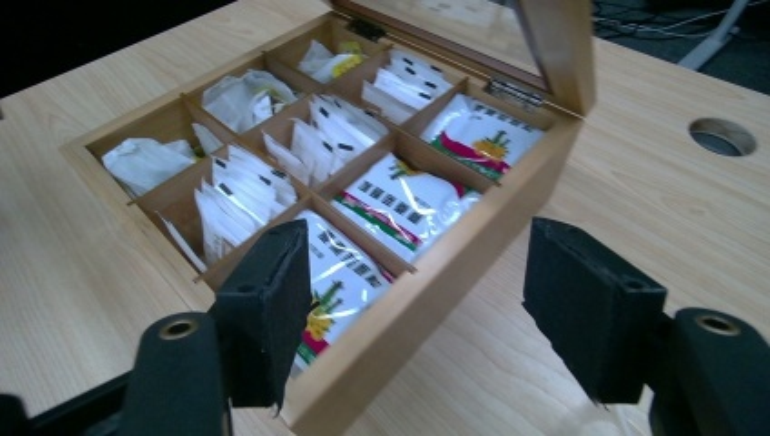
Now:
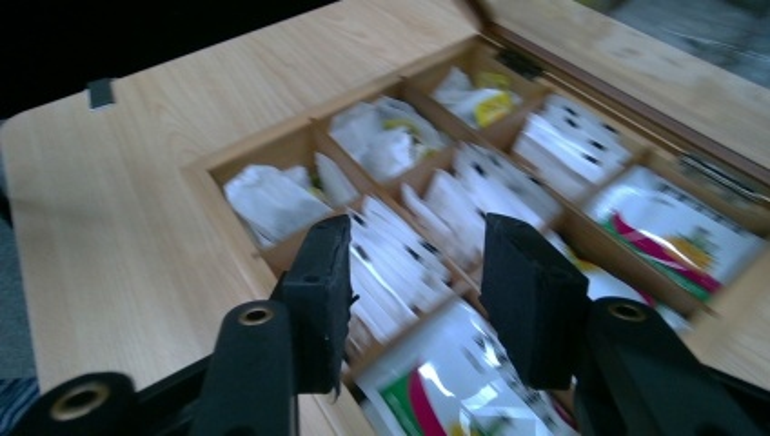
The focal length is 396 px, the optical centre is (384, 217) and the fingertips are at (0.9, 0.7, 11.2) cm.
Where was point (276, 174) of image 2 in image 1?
[155, 145]
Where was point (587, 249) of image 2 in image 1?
[417, 161]
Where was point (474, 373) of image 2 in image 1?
[317, 260]
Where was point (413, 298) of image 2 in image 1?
[268, 215]
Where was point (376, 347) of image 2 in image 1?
[234, 252]
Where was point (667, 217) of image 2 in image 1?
[479, 127]
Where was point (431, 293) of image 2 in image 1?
[281, 208]
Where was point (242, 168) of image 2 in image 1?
[120, 141]
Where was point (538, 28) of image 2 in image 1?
out of view
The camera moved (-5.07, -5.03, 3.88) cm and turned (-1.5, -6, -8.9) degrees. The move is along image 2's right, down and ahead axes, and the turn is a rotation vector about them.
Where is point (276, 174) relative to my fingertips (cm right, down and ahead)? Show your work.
Same point in image 1: (155, 145)
Lens distortion: small
Without the rotation = (155, 145) rotated by (1.5, 6, 8.9) degrees = (220, 108)
Disparity in y = 108 - 174 = -66 px
Pixels from centre = 108 - 217 = -109 px
Depth = (focal length × move down - pixels from centre × move ahead) / disparity = (396 × (-5.03) - (-109) × 3.88) / (-66) = (-1991.88 - (-422.92)) / (-66) = -1568.96 / (-66) = 23.8 cm
Right of the camera = (x - centre x) × depth / focal length = (276 - 384) × 23.8 / 396 = -6.5 cm
Down from the camera = (y - centre y) × depth / focal length = (174 - 217) × 23.8 / 396 = -2.6 cm
Offset = (right, down, depth) - fingertips = (-6.5, -2.6, 23.8) - (0.9, 0.7, 11.2) = (-7.4, -3.3, 12.6) cm
Between the fingers? no
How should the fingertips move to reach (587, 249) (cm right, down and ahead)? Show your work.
Same point in image 1: (417, 161)
Lens distortion: small
Without the rotation = (417, 161) rotated by (1.5, 6, 8.9) degrees = (469, 159)
Disparity in x = 469 - 587 = -118 px
Pixels from centre = 469 - 384 = 85 px
Depth = (focal length × move right - pixels from centre × move ahead) / disparity = (396 × (-5.07) - 85 × 3.88) / (-118) = (-2007.72 - 329.8) / (-118) = -2337.52 / (-118) = 19.8 cm
Right of the camera = (x - centre x) × depth / focal length = (587 - 384) × 19.8 / 396 = 10.2 cm
Down from the camera = (y - centre y) × depth / focal length = (249 - 217) × 19.8 / 396 = 1.6 cm
Offset = (right, down, depth) - fingertips = (10.2, 1.6, 19.8) - (0.9, 0.7, 11.2) = (9.3, 0.9, 8.6) cm
Between the fingers? no
